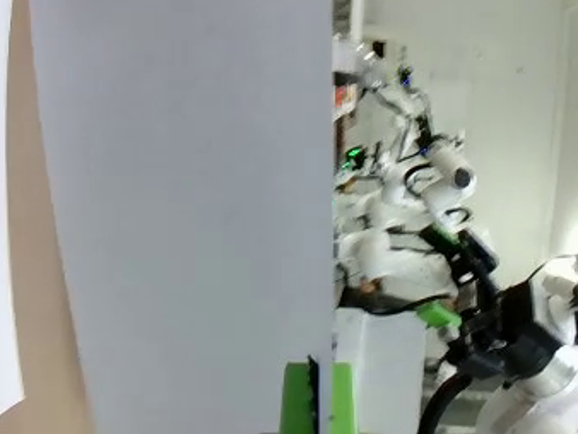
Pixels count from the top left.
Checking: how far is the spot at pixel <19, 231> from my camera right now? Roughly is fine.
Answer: The camera is 15 in from the spot at pixel <19, 231>.
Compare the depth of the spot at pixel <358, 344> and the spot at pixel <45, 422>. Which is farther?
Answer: Farther: the spot at pixel <358, 344>
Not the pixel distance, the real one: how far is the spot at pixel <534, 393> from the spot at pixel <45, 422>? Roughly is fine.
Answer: 19 in or so.
